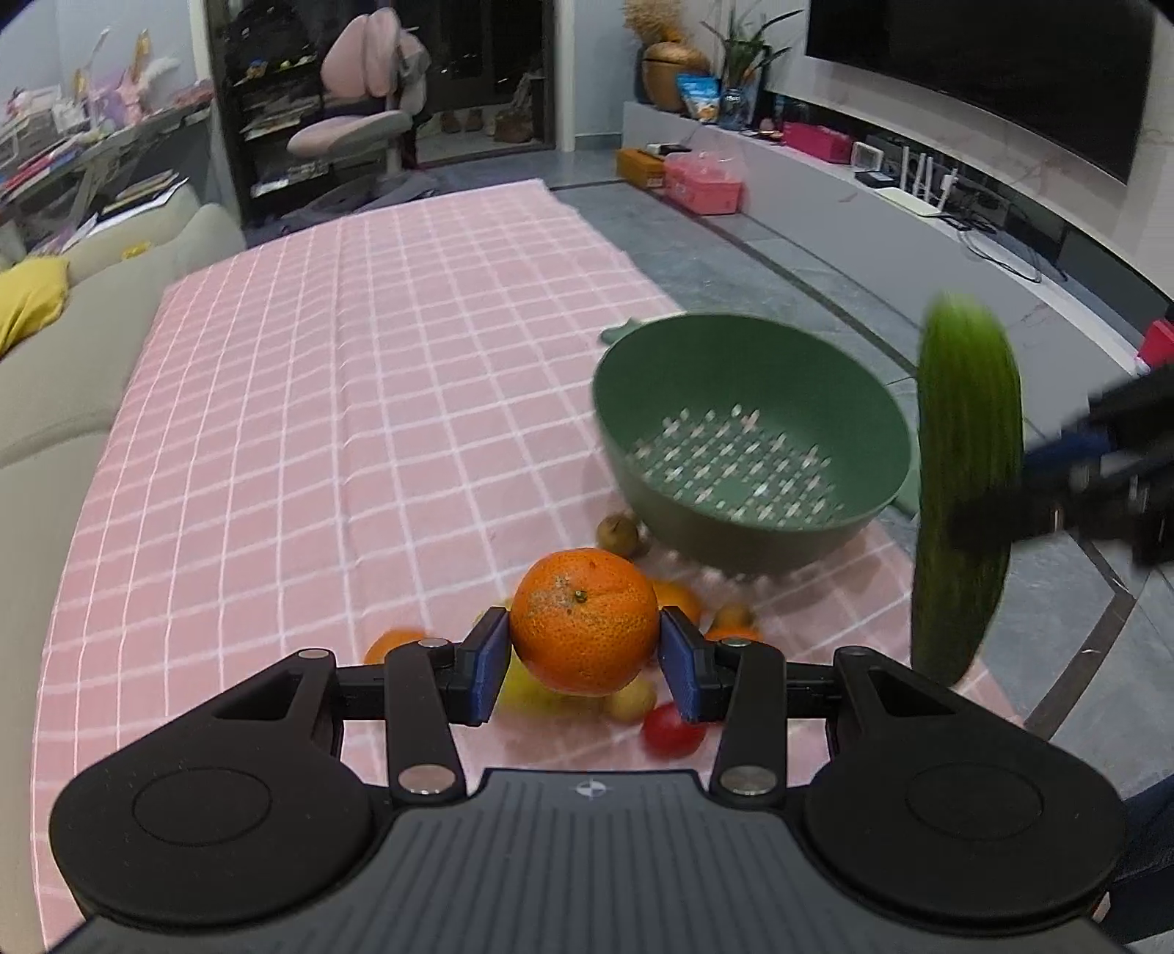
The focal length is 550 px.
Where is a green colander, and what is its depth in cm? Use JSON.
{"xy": [661, 382], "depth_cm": 37.5}
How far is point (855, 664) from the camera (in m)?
0.093
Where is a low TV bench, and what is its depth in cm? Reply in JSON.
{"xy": [918, 221], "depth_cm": 118.0}
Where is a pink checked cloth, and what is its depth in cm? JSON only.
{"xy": [331, 441], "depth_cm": 39.5}
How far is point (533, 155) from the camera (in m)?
2.488
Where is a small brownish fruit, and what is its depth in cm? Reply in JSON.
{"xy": [621, 533], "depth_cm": 31.4}
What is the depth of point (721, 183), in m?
1.733
